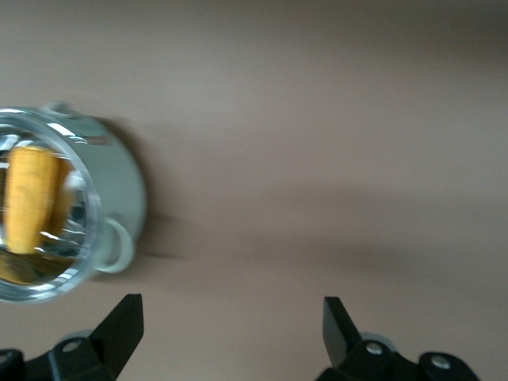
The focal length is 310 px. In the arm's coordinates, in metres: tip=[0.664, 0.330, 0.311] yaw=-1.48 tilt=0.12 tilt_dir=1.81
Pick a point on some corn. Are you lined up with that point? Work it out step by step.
Corn: at (32, 172)
Where the gripper would land: (271, 203)
Gap right in the picture ≈ -0.297 m
Gap up in the picture ≈ 0.056 m
Picture right, in the arm's axes = (cos(yaw), sin(yaw)) = (cos(-1.48), sin(-1.48)) = (0.091, -0.996)
Picture up, in the arm's axes = (-sin(yaw), cos(yaw)) = (0.996, 0.091)
Move = gap right × picture right + gap up × picture up = -0.297 × (0.091, -0.996) + 0.056 × (0.996, 0.091) = (0.029, 0.301) m
Goal = tip + move = (0.664, 0.330) + (0.029, 0.301) = (0.693, 0.631) m
Length of the move = √(0.029² + 0.301²) = 0.302 m
Lined up (within 0.02 m)? 0.302 ≥ 0.02, so no
